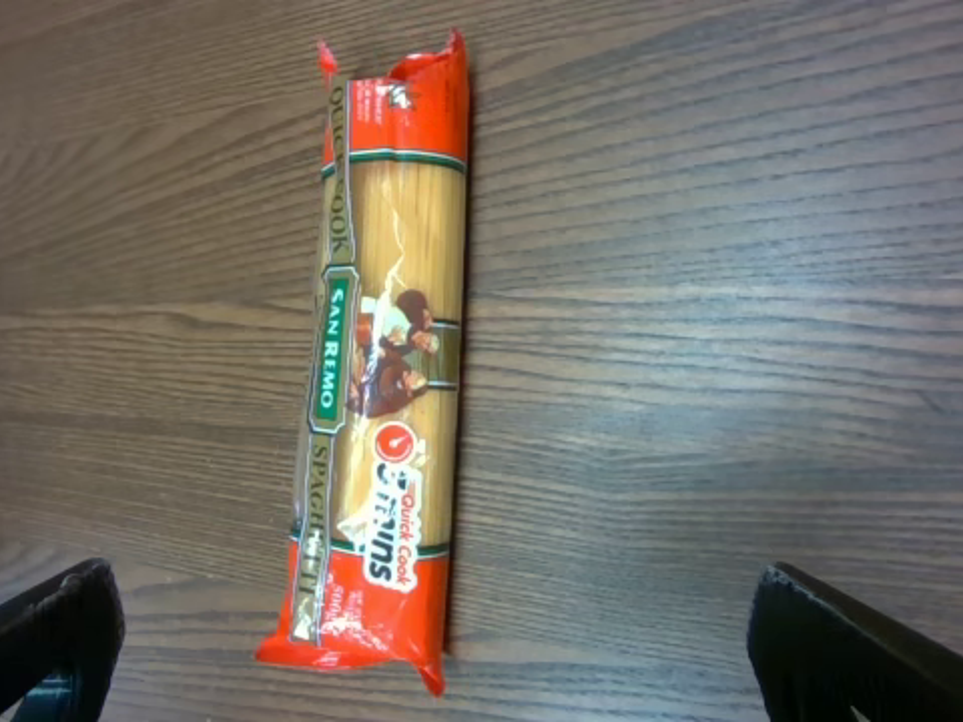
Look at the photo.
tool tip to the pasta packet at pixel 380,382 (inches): 8.1
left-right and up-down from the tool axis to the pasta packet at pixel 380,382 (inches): 1.0 to the left; 2.5 down
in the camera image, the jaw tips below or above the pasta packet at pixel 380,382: below
